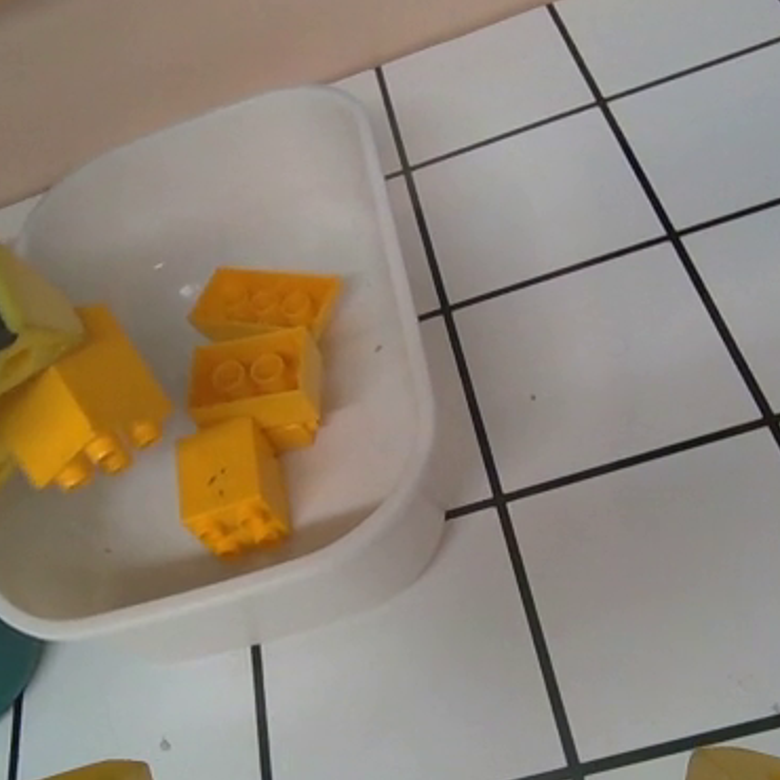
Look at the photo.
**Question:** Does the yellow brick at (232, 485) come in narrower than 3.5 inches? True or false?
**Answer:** True

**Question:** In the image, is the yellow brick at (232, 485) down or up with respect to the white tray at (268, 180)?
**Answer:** down

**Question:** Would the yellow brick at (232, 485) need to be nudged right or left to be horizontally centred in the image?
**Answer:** right

